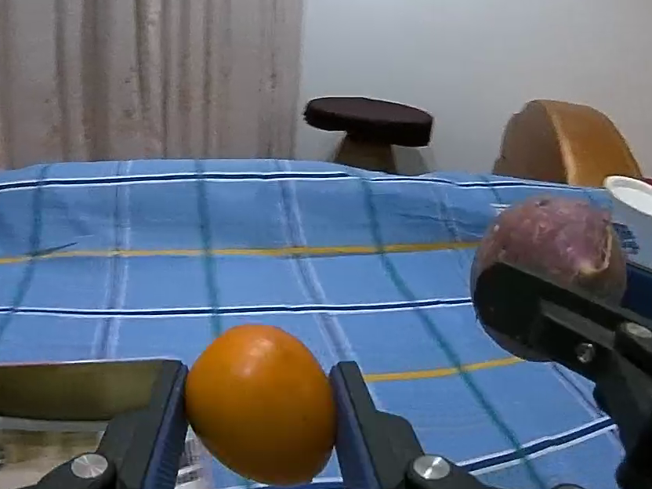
If this photo were flipped top-to-bottom, on which side of centre would the white mug be: right or left?
[a] left
[b] right
Answer:
b
Suppose a leash fixed at the camera lets a toy go as far as the white mug at most. Could the toy get to the large orange seen at (260, 405)?
[a] yes
[b] no
Answer:
a
For an observer way out past the white mug and the large orange seen at (260, 405), facing the camera, which would be the foreground object, the large orange seen at (260, 405) or the white mug?
[a] the white mug
[b] the large orange
Answer:
a
Which way must the camera pan, right or left, for the white mug to arrive at the middle of the frame?
[a] right
[b] left
Answer:
a
